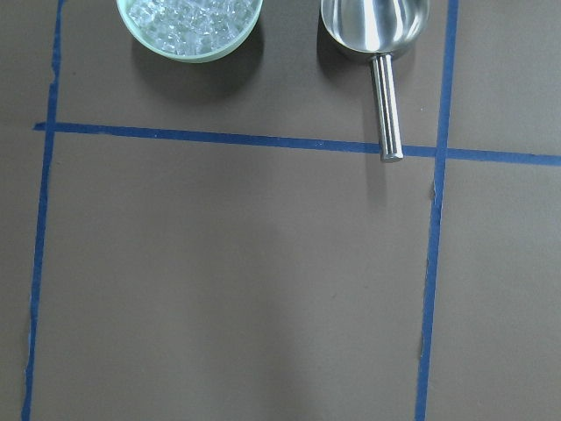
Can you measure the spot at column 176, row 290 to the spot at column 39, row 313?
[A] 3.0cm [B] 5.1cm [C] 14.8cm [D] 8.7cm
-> [C] 14.8cm
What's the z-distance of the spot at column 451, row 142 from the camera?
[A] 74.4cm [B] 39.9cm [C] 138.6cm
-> [B] 39.9cm
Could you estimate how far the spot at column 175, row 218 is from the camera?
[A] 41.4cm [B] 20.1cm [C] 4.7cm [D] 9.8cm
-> [A] 41.4cm
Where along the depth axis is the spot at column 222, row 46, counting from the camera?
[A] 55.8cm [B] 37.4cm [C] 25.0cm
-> [B] 37.4cm
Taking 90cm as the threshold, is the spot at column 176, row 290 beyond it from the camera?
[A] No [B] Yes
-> [A] No
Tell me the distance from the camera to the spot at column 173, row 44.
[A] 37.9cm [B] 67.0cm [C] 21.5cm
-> [A] 37.9cm
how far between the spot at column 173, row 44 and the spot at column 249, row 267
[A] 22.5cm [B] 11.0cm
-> [A] 22.5cm
